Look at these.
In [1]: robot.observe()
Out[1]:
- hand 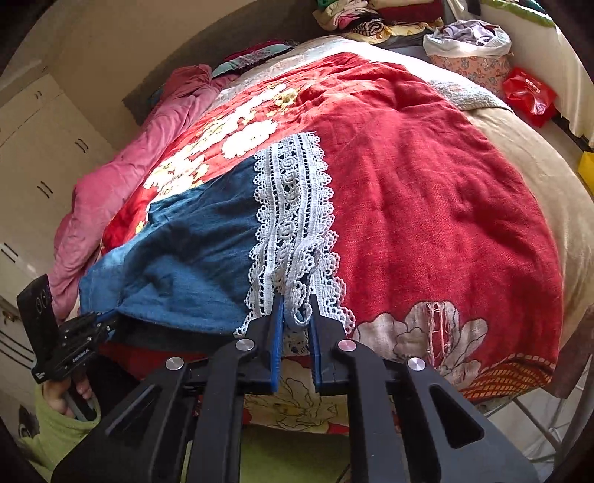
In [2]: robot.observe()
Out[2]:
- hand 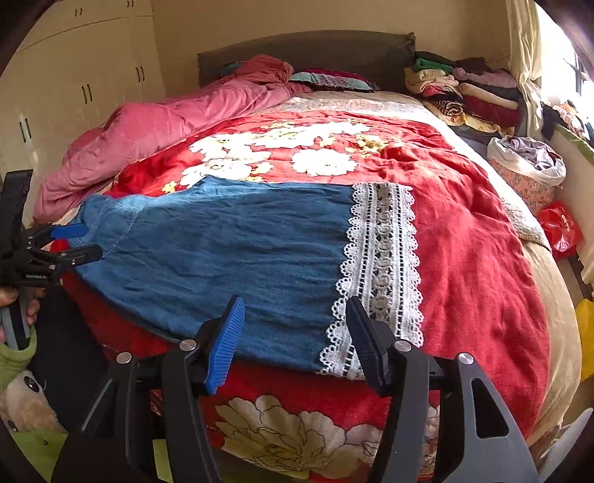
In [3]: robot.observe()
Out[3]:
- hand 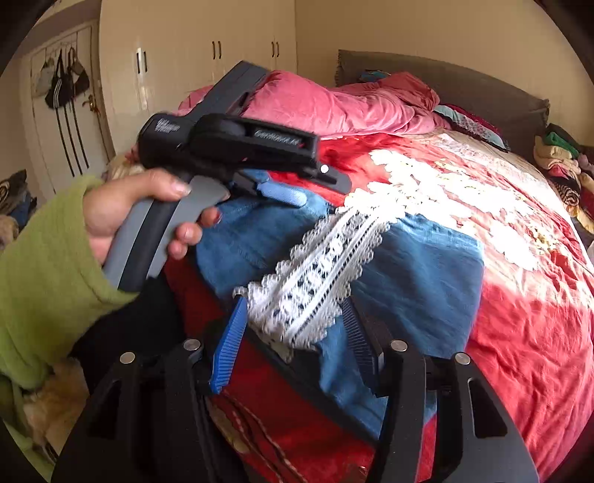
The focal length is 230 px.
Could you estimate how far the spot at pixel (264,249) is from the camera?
Roughly 9.1 inches.

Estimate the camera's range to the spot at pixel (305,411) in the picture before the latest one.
The depth is 4.9 inches.

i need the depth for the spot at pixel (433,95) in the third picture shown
Roughly 42.0 inches.

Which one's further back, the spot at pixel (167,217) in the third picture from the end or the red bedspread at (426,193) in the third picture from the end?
The spot at pixel (167,217) in the third picture from the end.

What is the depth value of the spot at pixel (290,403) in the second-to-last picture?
The spot at pixel (290,403) in the second-to-last picture sits about 5.2 inches away.

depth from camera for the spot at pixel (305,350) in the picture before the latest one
5.7 inches.

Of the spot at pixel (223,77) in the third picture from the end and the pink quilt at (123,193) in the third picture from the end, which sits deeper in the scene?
The spot at pixel (223,77) in the third picture from the end is deeper.

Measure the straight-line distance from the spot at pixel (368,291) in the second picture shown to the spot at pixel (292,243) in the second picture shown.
About 3.3 inches.

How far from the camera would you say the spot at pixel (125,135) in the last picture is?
It's 57.7 inches away.

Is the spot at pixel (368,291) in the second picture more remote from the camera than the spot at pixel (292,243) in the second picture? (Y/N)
N

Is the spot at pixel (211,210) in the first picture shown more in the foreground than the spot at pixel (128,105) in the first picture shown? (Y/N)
Y

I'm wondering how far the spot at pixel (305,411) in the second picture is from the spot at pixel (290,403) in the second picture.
My estimate is 0.5 inches.

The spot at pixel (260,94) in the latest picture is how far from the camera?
The camera is 18.5 inches from the spot at pixel (260,94) in the latest picture.

